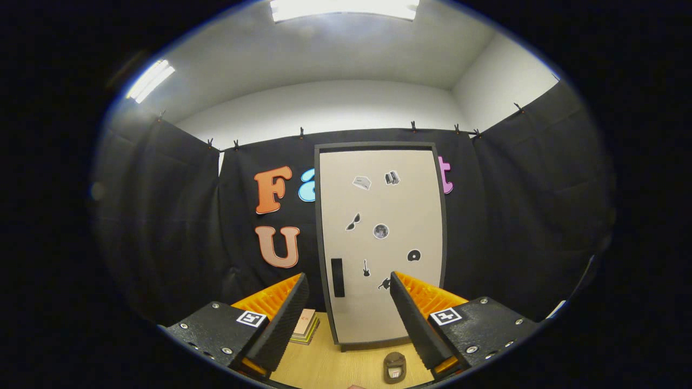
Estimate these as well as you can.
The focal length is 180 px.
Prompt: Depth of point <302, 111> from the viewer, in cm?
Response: 117.8 centimetres

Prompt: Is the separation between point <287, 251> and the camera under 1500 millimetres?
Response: yes

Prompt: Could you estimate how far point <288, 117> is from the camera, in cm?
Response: 116.5 centimetres

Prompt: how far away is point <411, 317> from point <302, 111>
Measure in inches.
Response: 58.1 inches

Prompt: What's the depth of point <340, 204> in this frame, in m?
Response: 0.335 metres

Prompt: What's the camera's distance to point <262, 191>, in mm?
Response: 811 millimetres

